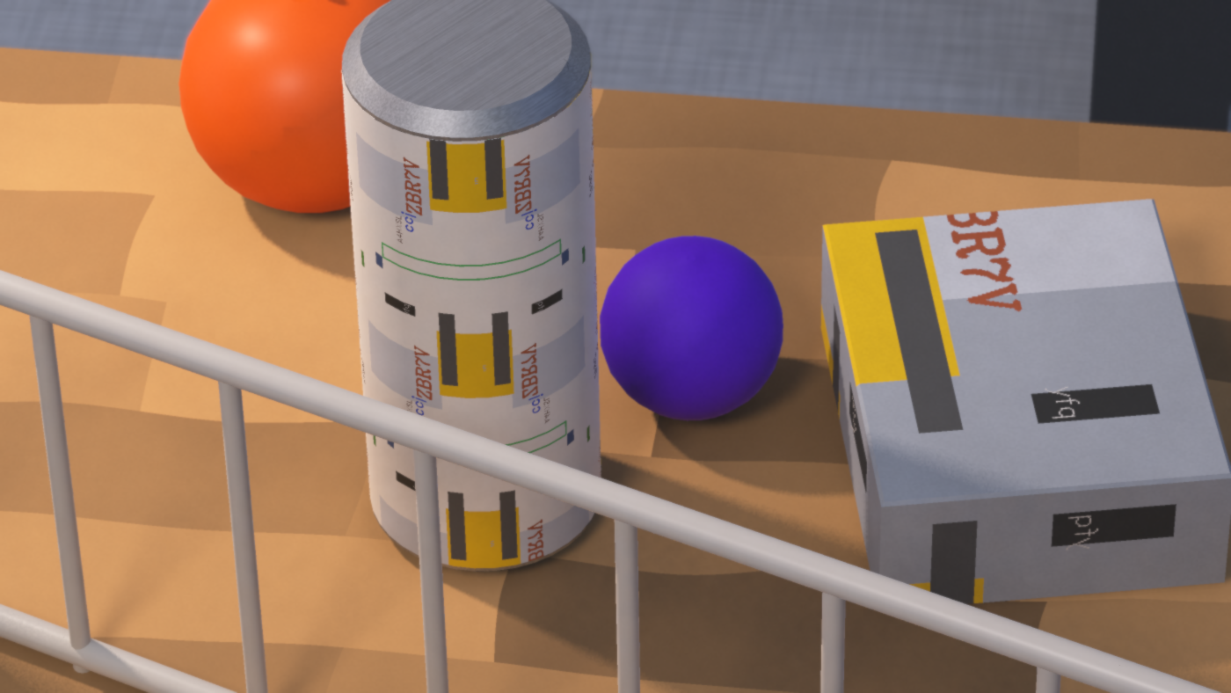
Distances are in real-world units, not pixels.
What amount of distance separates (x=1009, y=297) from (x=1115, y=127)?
4.48 inches

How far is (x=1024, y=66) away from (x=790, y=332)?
142.0cm

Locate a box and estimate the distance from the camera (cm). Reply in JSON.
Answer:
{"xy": [1024, 403], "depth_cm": 111.3}

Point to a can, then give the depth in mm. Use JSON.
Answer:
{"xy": [476, 258], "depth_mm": 1056}

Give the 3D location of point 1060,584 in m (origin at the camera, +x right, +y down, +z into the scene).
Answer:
(0.100, 0.053, 1.111)

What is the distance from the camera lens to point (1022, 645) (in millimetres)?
949

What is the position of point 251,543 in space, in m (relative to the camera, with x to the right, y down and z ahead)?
(-0.077, 0.041, 1.047)

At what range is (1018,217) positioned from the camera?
3.810 ft

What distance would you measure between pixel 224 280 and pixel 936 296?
179 millimetres

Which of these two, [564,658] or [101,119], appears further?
[101,119]

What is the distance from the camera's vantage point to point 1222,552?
3.642 ft

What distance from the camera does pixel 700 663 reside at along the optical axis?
1101mm

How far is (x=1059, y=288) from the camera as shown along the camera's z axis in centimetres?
114.2

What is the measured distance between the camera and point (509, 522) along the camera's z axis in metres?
1.109

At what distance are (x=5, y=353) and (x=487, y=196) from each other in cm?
18.4

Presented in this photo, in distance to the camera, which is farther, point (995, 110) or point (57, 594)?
point (995, 110)

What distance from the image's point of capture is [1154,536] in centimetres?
110.4

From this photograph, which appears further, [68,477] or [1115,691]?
[68,477]

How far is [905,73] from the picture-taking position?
2.583 metres
